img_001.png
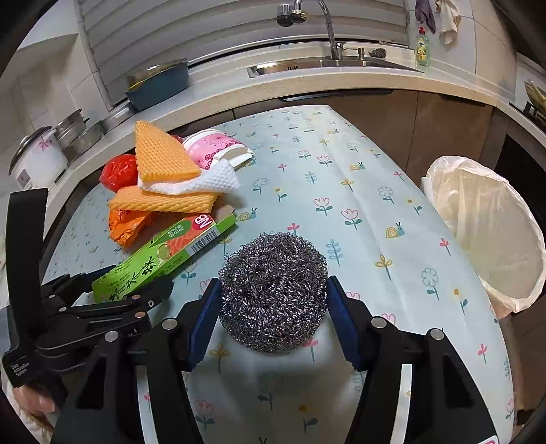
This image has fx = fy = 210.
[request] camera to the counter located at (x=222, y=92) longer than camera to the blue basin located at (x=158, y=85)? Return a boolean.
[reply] false
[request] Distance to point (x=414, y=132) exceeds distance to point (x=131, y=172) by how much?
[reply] roughly 282 millimeters
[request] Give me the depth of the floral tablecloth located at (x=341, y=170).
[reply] roughly 222 millimeters
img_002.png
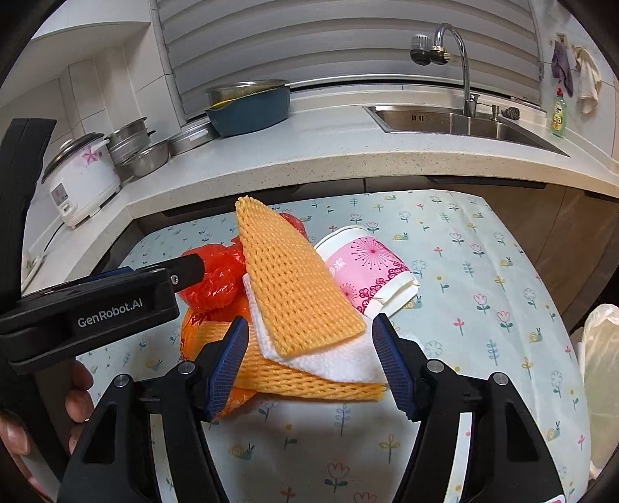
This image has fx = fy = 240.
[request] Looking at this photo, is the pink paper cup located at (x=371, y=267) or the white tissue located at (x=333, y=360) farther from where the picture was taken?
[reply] the pink paper cup
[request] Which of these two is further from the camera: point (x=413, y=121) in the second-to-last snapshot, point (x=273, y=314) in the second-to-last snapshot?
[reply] point (x=413, y=121) in the second-to-last snapshot
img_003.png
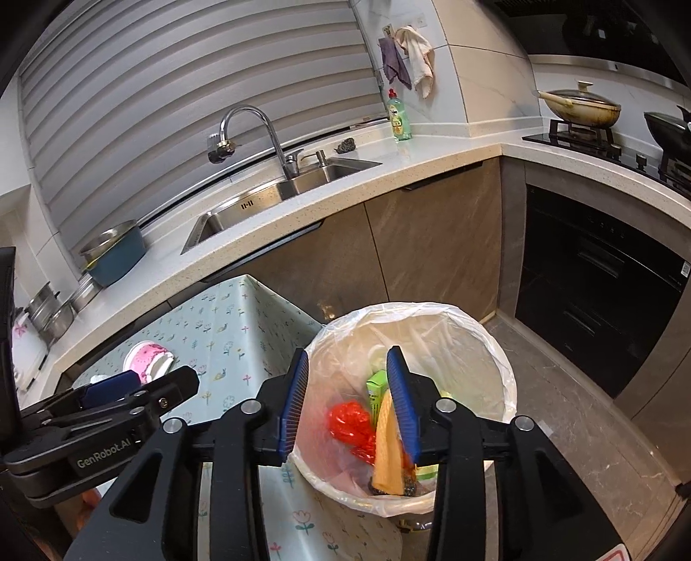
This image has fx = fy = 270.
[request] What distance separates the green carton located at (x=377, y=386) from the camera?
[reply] roughly 357 millimeters
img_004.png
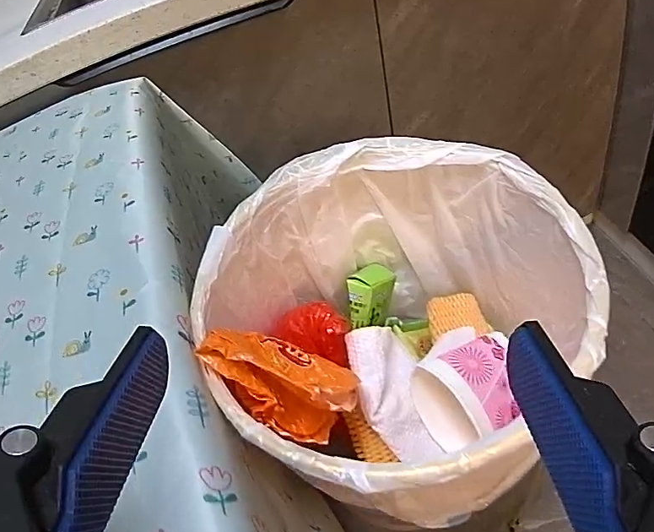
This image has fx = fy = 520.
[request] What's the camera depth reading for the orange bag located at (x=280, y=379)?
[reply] roughly 280 millimeters
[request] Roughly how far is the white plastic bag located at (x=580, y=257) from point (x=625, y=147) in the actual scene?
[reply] roughly 837 millimeters
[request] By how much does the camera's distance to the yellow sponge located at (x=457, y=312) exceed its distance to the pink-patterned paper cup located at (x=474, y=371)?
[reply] roughly 80 millimeters
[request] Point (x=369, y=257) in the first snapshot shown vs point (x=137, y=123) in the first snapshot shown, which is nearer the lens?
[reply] point (x=369, y=257) in the first snapshot shown
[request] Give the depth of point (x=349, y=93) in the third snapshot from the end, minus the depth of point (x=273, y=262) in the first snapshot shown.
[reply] 579 millimeters
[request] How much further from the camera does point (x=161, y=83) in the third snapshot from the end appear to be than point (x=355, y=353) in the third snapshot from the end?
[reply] roughly 502 millimeters
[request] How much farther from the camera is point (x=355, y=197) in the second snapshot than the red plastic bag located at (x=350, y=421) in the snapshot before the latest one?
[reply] 52 millimeters
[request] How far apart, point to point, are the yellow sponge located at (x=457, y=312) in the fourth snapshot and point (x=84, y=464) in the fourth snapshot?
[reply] roughly 380 millimeters
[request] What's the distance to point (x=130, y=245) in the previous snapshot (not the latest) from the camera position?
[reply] roughly 693 millimeters
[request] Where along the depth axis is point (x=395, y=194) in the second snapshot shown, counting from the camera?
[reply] roughly 349 millimeters
